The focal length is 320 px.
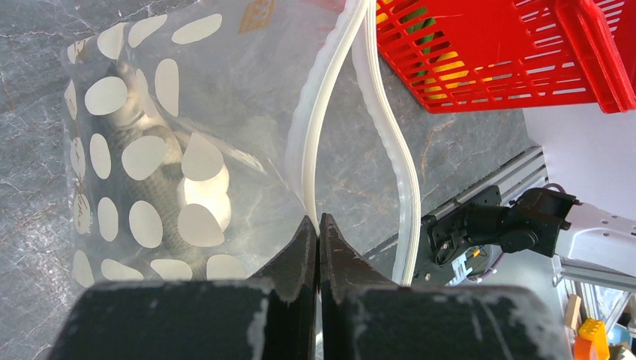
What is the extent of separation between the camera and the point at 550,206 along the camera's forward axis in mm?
427

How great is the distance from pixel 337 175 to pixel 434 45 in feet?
0.618

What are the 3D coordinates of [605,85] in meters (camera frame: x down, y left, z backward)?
(-0.087, -0.257, -0.292)

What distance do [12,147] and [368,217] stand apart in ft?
1.178

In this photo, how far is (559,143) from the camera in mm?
671

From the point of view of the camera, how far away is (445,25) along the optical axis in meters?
0.338

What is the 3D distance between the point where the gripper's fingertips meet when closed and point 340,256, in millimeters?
54

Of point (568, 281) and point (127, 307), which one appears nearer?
point (127, 307)

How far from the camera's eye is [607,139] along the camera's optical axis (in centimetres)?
60.4

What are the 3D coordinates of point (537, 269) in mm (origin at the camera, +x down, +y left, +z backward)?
(187, -451, -676)

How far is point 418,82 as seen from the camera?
1.462ft

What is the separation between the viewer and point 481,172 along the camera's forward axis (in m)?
0.577

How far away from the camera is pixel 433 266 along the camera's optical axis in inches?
19.43

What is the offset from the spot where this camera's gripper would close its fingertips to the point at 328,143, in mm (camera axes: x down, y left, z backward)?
(-65, -8, -251)

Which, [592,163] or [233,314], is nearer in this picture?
[233,314]

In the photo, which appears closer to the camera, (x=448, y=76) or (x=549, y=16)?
(x=549, y=16)

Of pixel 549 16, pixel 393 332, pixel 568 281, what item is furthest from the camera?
pixel 568 281

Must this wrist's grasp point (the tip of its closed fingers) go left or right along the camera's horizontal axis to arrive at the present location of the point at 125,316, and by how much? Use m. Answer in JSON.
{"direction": "left", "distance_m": 0.017}

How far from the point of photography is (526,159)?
0.660m

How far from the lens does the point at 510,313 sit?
0.031 meters

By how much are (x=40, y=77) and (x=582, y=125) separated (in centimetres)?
81.7

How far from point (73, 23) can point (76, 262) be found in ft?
0.645

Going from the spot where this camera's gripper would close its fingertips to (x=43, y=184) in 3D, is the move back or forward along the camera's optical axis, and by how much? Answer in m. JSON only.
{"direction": "forward", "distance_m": 0.104}

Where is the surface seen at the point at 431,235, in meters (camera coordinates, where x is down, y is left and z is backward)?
(0.083, -0.163, -0.488)

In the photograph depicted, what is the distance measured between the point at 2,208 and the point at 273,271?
0.276 m

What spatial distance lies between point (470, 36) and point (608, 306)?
927 millimetres

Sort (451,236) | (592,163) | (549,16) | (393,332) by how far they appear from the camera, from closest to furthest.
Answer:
(393,332), (549,16), (451,236), (592,163)
